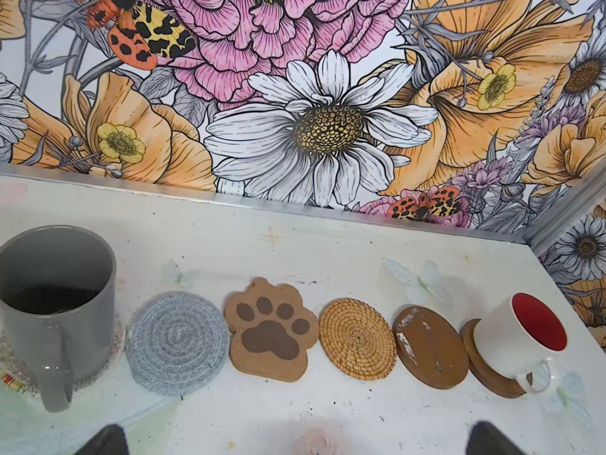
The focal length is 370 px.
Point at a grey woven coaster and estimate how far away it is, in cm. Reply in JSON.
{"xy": [177, 343], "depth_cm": 38.8}
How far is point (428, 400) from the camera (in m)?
0.453
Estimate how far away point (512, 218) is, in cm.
78.7
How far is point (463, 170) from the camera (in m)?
0.658
